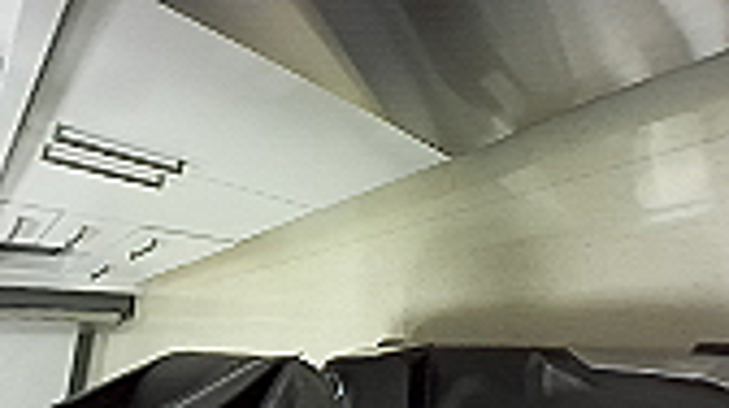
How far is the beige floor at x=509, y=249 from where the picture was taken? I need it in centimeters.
I'd estimate 85 centimeters.
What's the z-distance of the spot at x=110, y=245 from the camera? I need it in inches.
Depth: 58 inches.
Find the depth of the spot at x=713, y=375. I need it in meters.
Around 0.41 meters.
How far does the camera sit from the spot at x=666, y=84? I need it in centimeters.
About 71 centimeters from the camera.
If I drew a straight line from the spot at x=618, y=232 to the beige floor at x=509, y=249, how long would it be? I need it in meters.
Somewhere around 0.20 meters.
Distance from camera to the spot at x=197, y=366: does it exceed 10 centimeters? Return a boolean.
true
